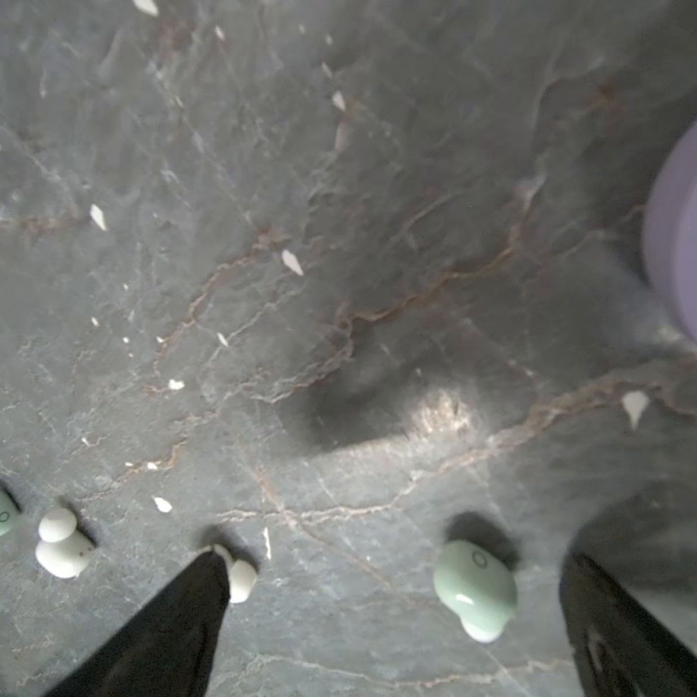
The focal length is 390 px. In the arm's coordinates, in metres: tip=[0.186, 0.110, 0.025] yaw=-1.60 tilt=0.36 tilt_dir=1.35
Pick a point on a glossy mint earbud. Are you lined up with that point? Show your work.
Glossy mint earbud: at (475, 588)
Spot straight below the gripper: (413, 518)
Gap right in the image ≈ 0.019 m
Gap up in the image ≈ -0.005 m
Image right, in the arm's axes = (cos(yaw), sin(yaw)) = (cos(-1.60), sin(-1.60)) = (-0.029, -1.000)
Image up, in the arm's axes = (-sin(yaw), cos(yaw)) = (1.000, -0.029)
Move = gap right × image right + gap up × image up = 0.019 × (-0.029, -1.000) + (-0.005) × (1.000, -0.029) = (-0.006, -0.019) m
Goal = tip + move = (0.186, 0.110) + (-0.006, -0.019) = (0.180, 0.091) m
Distance to move = √((-0.006)² + (-0.019)²) = 0.01992 m
Lined up (within 0.02 m)? 0.01992 < 0.02, so yes
